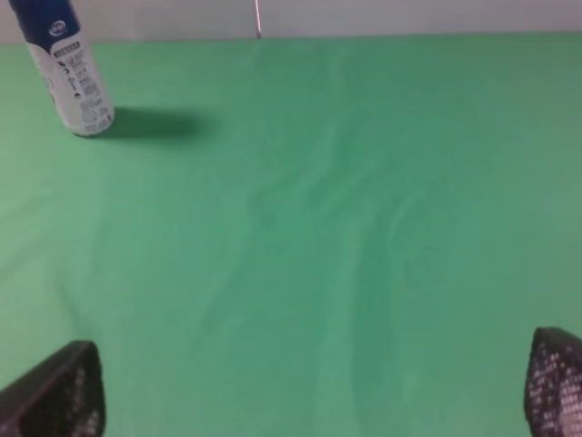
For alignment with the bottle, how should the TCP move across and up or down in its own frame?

Translate 199 mm to the left and 25 mm up.

